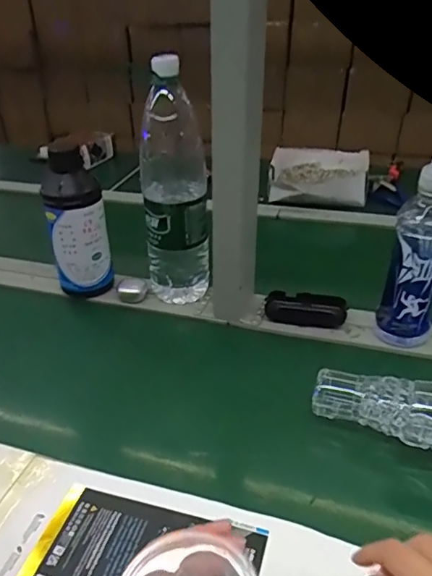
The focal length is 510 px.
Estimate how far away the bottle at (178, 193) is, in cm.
70.0
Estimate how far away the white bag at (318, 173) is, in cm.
107.4
